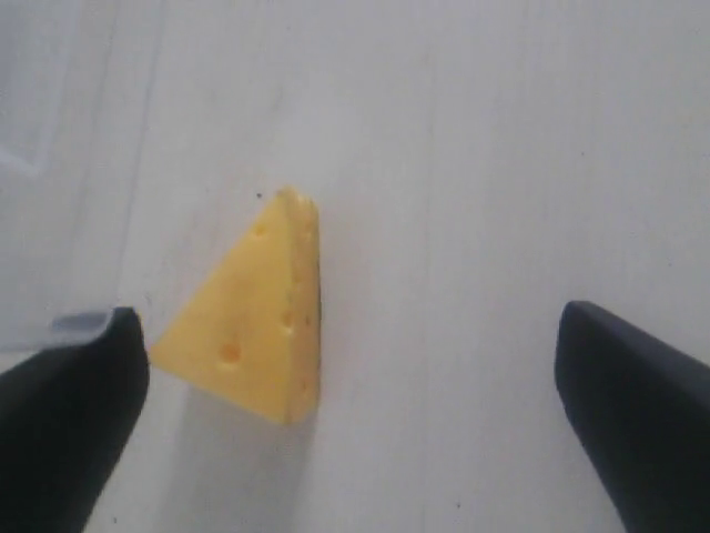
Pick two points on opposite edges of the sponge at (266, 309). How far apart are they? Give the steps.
Physical size ~ 4.6 cm
Endpoints: (215, 269), (320, 353)
Size in pixels = sqrt((320 - 215)**2 + (353 - 269)**2) = 134 px
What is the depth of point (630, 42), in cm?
18.9
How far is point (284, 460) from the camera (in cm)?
18.8
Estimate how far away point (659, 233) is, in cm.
17.4
